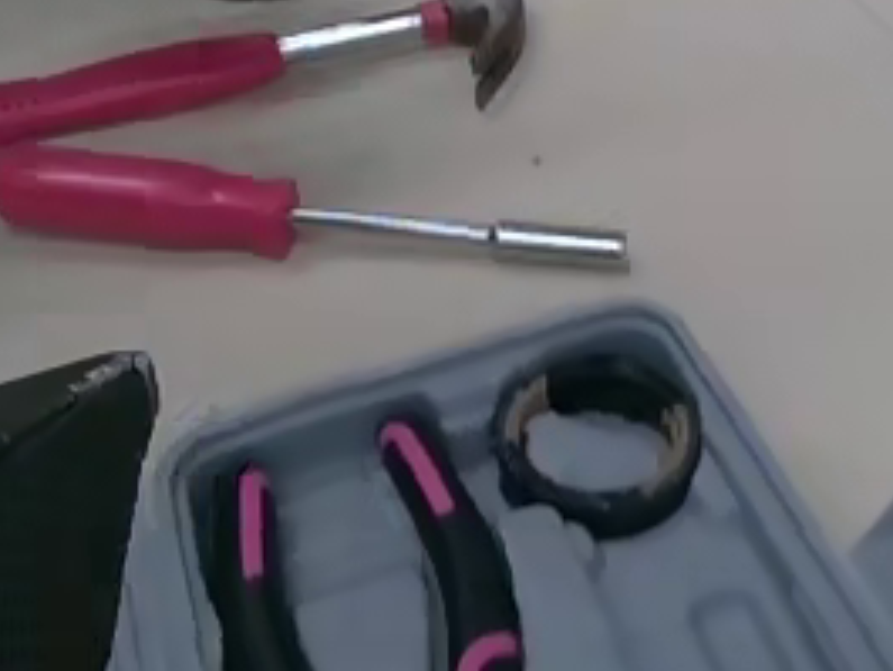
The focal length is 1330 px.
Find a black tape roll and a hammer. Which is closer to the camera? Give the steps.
Black tape roll: at (584, 386), depth ≈ 29.0 cm
Hammer: at (480, 15), depth ≈ 40.2 cm
Compare the depths: 29.0 < 40.2
Closer to the camera: black tape roll
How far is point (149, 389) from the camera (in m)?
0.099
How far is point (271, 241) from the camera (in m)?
0.345
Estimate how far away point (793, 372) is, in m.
0.304
